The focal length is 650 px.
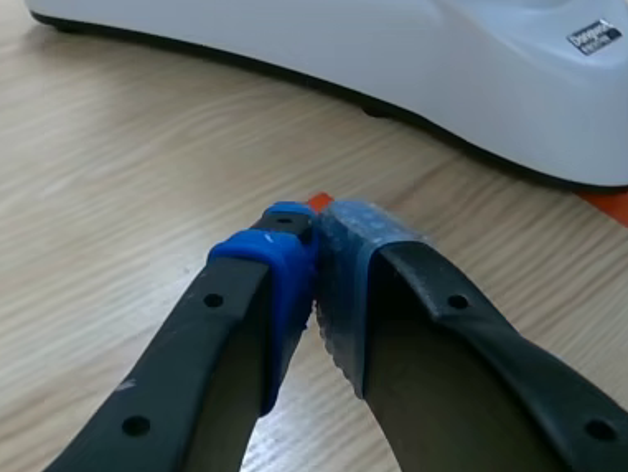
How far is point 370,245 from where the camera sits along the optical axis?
0.359ft

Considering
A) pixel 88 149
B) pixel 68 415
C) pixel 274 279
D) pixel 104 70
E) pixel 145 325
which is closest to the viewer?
pixel 274 279

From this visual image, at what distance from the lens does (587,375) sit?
0.21 meters

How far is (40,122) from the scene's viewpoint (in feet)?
0.89

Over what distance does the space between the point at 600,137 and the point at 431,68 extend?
0.217ft

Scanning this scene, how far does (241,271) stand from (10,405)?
117 millimetres

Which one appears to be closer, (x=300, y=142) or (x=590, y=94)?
(x=590, y=94)

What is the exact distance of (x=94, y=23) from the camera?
30.4 centimetres

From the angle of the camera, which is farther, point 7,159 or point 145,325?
point 7,159

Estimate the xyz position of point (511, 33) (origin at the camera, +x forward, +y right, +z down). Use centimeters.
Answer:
(23.4, 6.9, -7.1)

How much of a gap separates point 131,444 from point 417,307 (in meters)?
0.05

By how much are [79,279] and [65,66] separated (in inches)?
5.35

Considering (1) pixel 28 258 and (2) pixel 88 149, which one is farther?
(2) pixel 88 149

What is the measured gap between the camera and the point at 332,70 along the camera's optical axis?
276mm

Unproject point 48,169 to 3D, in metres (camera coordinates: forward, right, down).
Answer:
(0.251, -0.106, -0.027)

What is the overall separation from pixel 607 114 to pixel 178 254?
0.527 ft

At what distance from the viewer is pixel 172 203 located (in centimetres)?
24.3

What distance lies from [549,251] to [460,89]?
0.225ft

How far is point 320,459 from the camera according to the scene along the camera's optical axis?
0.18 metres

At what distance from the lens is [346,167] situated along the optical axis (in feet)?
0.88

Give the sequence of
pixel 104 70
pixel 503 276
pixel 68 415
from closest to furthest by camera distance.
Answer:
1. pixel 68 415
2. pixel 503 276
3. pixel 104 70

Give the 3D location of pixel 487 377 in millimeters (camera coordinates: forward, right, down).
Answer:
(79, 21, 17)

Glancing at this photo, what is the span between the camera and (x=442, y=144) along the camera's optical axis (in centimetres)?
28.3
